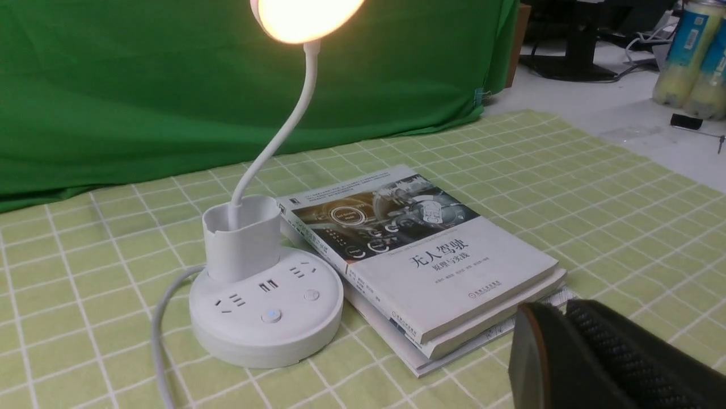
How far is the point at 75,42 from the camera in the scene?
1.750 ft

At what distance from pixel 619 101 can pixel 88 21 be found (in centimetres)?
100.1

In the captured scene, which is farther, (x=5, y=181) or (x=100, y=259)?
(x=5, y=181)

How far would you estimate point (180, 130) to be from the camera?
0.634 metres

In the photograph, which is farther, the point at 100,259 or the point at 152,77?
the point at 152,77

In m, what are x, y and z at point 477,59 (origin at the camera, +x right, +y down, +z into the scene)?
(0.193, -0.259, 0.883)

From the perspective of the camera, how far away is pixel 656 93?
1.115 metres

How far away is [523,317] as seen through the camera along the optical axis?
0.361ft

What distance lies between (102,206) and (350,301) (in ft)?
1.043

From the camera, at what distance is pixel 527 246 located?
0.544 m

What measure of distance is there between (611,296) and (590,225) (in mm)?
141

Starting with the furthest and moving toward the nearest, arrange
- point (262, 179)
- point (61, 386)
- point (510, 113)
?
point (510, 113) > point (262, 179) > point (61, 386)

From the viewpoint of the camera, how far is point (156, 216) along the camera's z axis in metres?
0.582

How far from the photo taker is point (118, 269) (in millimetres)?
503

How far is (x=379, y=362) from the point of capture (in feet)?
1.414

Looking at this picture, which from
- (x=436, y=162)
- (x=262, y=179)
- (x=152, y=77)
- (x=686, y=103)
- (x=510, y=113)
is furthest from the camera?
(x=686, y=103)

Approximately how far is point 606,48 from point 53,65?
1.415 meters

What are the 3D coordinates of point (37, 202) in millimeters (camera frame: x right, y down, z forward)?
(-370, -9, 582)

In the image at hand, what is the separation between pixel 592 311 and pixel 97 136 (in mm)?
597

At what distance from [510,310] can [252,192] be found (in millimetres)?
341

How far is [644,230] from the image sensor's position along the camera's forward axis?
655 millimetres

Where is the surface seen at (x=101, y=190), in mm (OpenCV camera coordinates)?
(-317, -25, 618)

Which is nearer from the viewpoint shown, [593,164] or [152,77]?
[152,77]
